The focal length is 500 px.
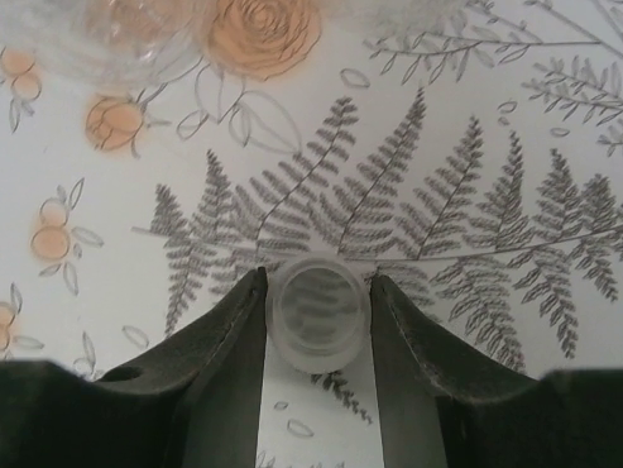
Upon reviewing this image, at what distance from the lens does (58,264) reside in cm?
16.3

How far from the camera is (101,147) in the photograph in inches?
6.28

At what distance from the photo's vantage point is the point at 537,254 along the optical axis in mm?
146

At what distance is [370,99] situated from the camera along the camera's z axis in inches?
5.87

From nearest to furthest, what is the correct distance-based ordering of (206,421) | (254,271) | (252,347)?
(206,421)
(252,347)
(254,271)

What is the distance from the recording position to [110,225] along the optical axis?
0.160 metres

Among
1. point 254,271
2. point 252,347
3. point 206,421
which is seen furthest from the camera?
point 254,271

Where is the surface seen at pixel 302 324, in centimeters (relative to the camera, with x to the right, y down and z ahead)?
(-0.3, 2.7, 14.9)

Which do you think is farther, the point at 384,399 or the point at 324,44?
the point at 324,44

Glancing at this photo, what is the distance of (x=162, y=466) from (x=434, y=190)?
0.112m

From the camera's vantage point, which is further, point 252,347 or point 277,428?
point 277,428

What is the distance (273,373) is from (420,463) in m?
0.088

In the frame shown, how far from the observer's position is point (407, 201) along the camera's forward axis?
14.9 centimetres

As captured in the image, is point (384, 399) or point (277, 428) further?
point (277, 428)

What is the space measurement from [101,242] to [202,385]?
106mm

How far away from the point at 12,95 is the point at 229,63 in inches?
2.87

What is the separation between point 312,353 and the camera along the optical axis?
15.0cm

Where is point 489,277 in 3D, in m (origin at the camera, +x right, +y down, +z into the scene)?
(0.053, 0.013, 0.148)

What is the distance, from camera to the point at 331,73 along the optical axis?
0.493ft

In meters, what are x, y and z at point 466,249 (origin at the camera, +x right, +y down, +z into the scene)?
(0.047, 0.005, 0.148)

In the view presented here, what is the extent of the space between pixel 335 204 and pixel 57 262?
0.092m

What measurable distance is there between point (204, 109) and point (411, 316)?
9.3cm

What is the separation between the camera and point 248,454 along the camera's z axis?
0.111m
